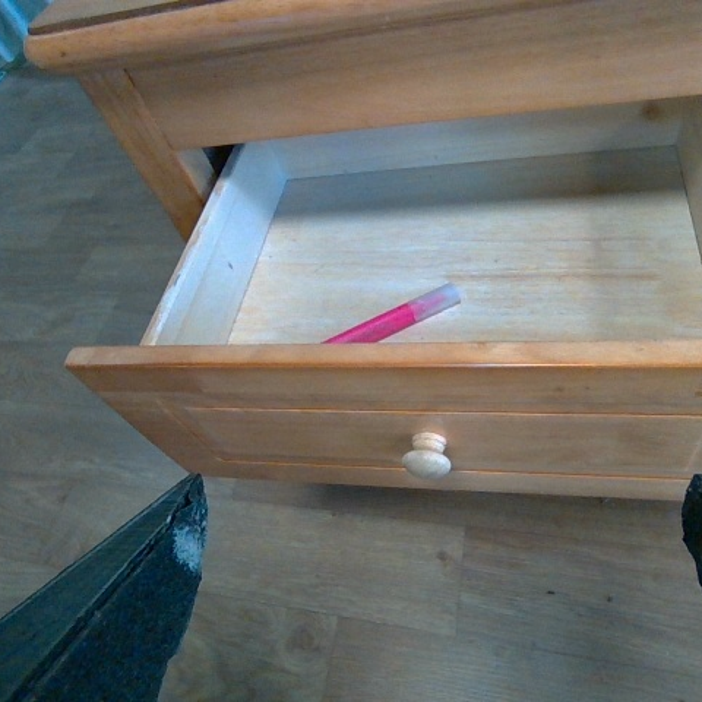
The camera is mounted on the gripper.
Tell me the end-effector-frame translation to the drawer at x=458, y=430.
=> 1.1 inches right; 4.4 inches down; 6.4 inches forward
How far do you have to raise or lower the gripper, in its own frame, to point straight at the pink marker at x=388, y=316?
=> 4.3 inches down
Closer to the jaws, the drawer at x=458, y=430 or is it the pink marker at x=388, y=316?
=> the drawer
